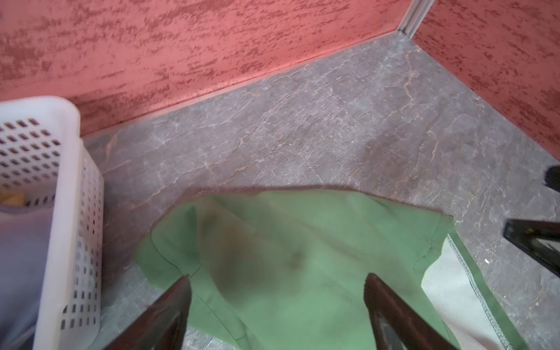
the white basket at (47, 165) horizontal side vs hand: left
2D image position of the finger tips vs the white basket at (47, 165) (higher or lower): lower
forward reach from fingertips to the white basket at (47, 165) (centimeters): 16.5
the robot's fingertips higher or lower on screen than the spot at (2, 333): higher
